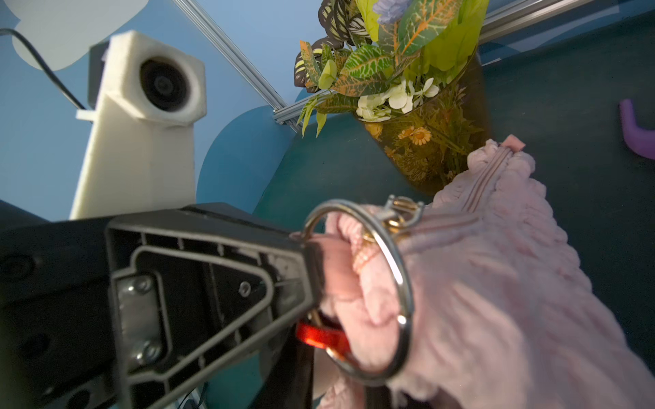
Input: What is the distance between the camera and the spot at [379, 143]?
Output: 31.3 cm
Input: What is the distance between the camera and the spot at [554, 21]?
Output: 36.6 cm
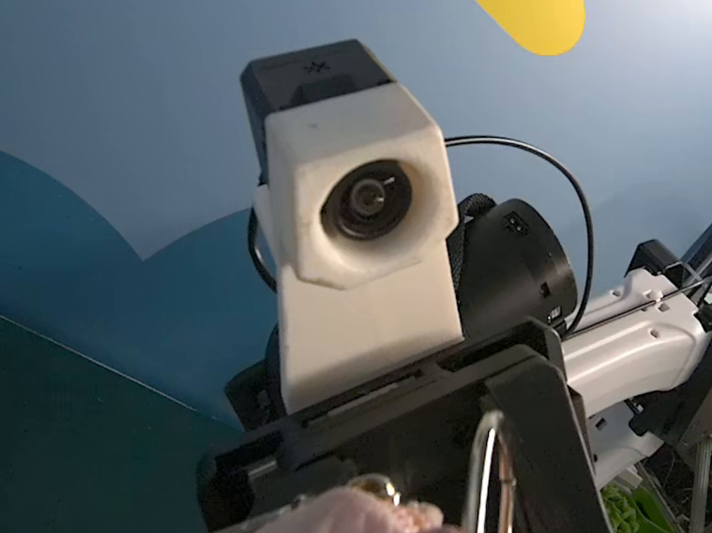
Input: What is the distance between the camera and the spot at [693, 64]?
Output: 62.4 cm
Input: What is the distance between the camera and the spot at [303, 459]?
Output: 16.9 cm
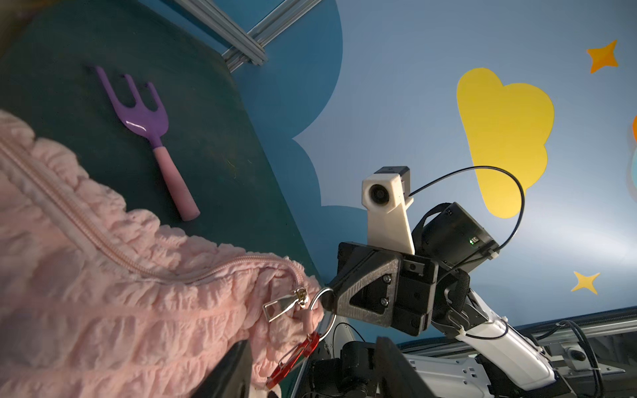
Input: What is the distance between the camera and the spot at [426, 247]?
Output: 27.1 cm
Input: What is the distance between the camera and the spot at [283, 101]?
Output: 64.3 cm
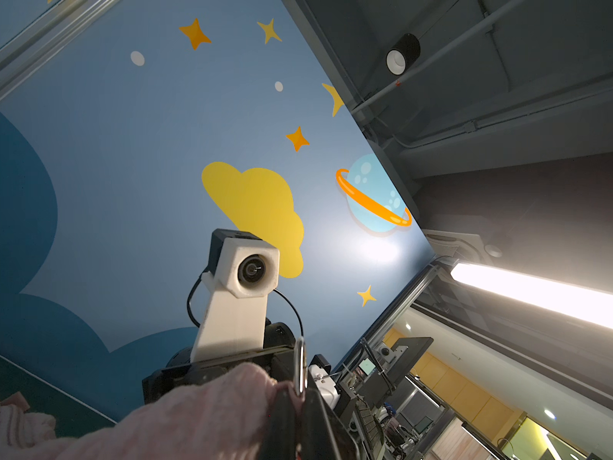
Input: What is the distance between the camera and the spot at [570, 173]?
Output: 175.5 cm
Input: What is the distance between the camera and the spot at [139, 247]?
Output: 57.6 cm
